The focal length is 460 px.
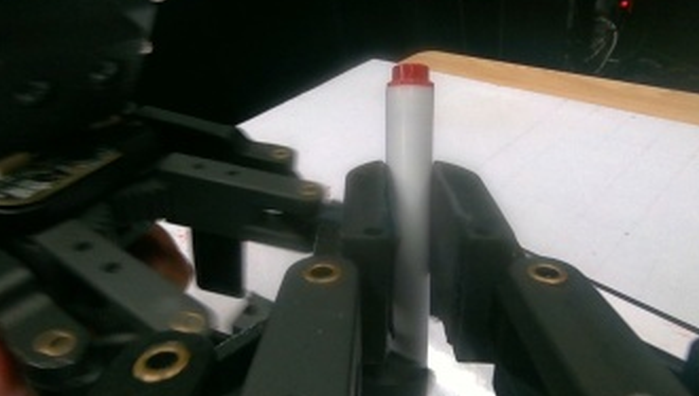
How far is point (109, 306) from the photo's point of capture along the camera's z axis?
0.322ft

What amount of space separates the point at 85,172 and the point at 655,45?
1782 millimetres

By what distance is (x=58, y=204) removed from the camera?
0.119 m

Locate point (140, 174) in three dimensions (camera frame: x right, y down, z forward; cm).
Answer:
(-6.4, -0.7, 14.5)

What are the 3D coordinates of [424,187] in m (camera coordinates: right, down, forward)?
(0.015, -0.002, 0.090)

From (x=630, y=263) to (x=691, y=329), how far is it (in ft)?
0.160

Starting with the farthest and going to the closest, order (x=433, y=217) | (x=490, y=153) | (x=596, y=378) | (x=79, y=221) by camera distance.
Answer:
(x=490, y=153) > (x=79, y=221) > (x=433, y=217) > (x=596, y=378)

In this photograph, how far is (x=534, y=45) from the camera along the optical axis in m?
1.608

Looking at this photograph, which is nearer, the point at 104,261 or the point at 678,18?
the point at 104,261

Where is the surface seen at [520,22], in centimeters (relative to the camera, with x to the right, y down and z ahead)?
(59.7, -61.5, 156.4)

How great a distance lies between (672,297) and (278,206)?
214 millimetres

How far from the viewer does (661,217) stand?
277mm

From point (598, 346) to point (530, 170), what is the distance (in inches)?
12.34

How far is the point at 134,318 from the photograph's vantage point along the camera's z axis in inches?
3.72

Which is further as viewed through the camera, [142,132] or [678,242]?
[678,242]

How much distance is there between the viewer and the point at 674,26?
4.544 ft

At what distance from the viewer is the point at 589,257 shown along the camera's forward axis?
0.861ft

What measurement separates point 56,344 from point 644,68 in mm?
1834

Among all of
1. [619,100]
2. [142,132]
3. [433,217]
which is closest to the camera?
[433,217]

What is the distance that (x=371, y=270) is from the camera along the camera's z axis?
74 millimetres

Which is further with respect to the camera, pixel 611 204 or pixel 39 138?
pixel 611 204

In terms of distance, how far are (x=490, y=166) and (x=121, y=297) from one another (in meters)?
0.307

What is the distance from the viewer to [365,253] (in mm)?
74
